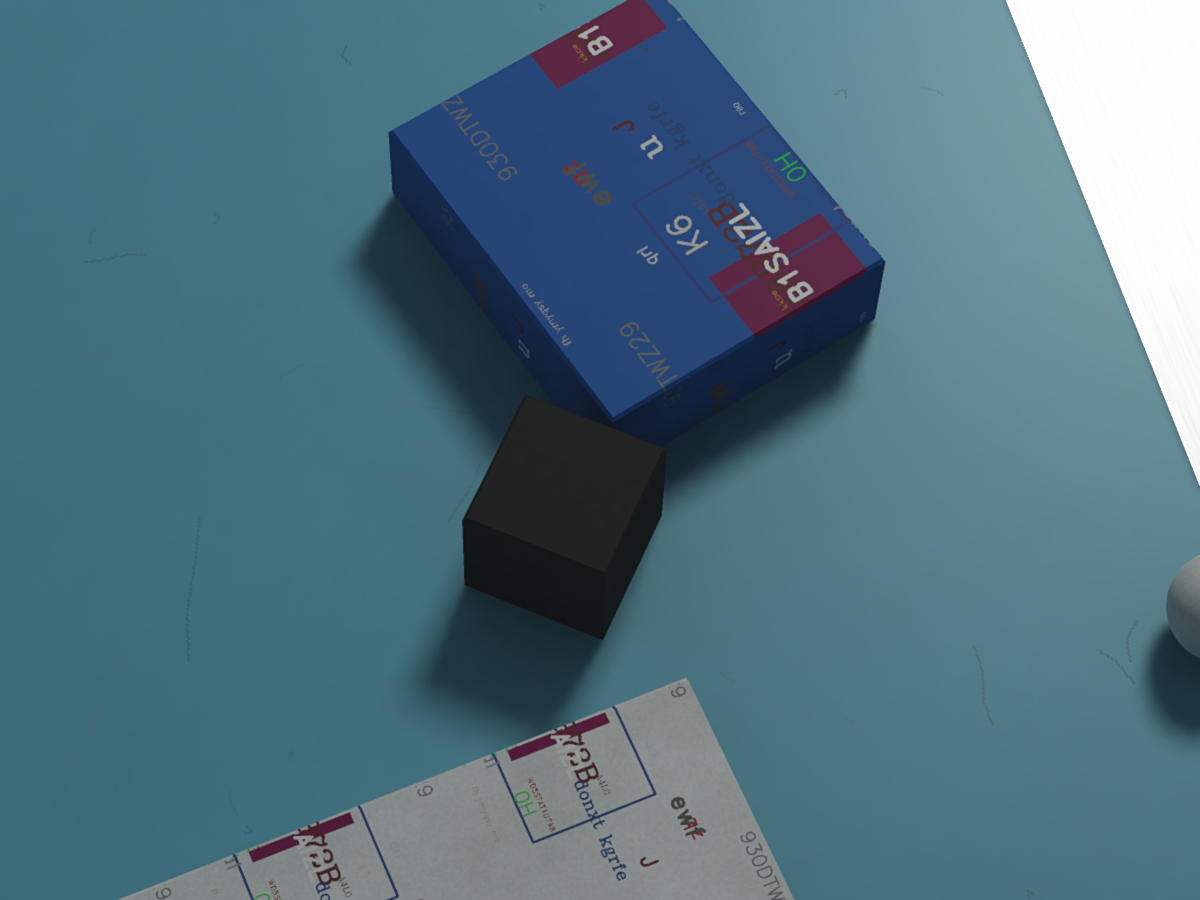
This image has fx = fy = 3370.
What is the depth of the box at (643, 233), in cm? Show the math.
Physical span ~ 9.7 cm
Endpoints: (513, 63), (760, 386)
Span in the image = sqrt((760 - 513)**2 + (386 - 63)**2) = 407 px
Distance = focal length * physical span / span in the image = 3370 * 9.7 / 407 = 80.3 cm
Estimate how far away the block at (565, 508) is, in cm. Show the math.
Physical span ~ 4.6 cm
Endpoints: (526, 608), (599, 423)
Span in the image = sqrt((599 - 526)**2 + (608 - 423)**2) = 199 px
Distance = focal length * physical span / span in the image = 3370 * 4.6 / 199 = 77.9 cm
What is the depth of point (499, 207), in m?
0.777
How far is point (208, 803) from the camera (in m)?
0.738
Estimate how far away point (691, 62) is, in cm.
79.7
